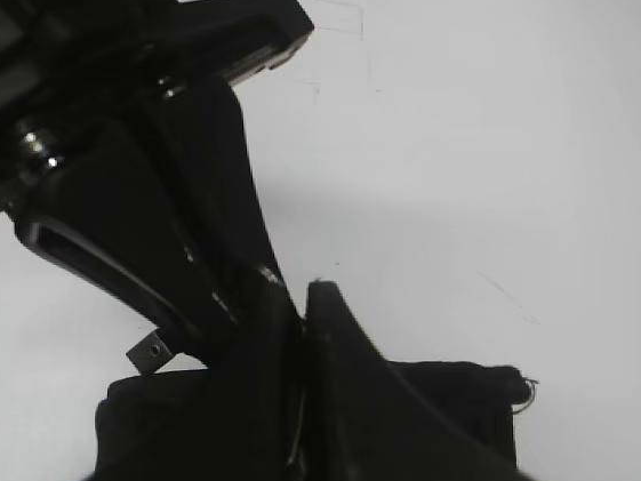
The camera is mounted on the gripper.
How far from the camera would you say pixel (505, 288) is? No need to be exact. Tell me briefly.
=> Maybe 37 cm.
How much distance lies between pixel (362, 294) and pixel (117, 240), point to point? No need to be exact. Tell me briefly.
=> 24 cm
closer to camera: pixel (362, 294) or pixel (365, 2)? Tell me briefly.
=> Pixel (362, 294).
